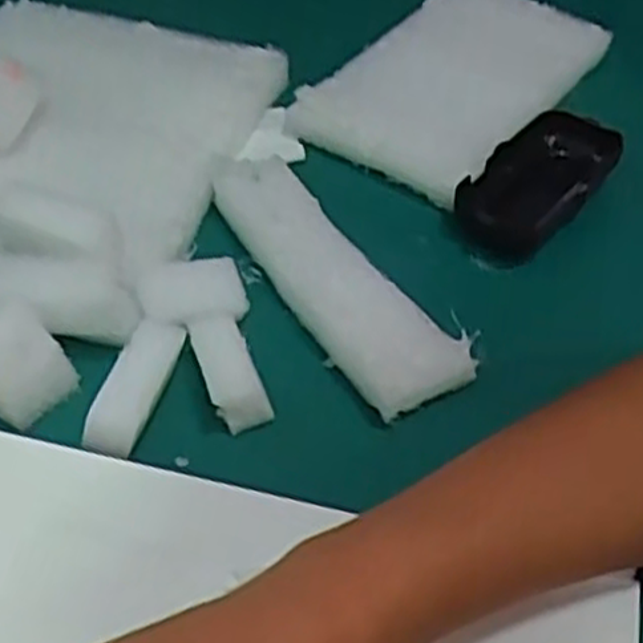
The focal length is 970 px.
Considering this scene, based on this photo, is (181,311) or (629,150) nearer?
(181,311)

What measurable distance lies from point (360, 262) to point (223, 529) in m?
0.15

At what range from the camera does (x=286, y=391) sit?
43.6 centimetres

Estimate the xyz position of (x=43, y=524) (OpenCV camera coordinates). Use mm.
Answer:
(-109, 79, 385)

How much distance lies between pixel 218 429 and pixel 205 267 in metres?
0.08

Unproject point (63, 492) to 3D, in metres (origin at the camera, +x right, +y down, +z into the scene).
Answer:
(-0.103, 0.068, 0.393)

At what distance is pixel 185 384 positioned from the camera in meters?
0.43

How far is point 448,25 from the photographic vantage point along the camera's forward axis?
63.8cm

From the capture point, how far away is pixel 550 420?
355mm

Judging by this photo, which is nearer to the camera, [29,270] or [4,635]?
[4,635]

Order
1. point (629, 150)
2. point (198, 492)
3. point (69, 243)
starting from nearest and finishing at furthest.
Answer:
point (198, 492), point (69, 243), point (629, 150)

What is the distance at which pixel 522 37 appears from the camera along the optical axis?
63.8cm

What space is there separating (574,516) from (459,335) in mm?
132

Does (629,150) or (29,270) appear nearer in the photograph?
(29,270)

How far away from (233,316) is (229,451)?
6.5 centimetres

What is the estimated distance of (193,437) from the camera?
42.3 centimetres

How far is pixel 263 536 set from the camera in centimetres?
38.4

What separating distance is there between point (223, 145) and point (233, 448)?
19.4cm

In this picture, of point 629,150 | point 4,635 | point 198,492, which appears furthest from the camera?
point 629,150

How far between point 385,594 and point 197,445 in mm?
152

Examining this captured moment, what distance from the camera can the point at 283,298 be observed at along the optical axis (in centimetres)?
47.8

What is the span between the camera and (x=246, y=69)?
604 millimetres

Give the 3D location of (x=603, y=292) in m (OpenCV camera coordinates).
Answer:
(0.143, -0.014, 0.488)
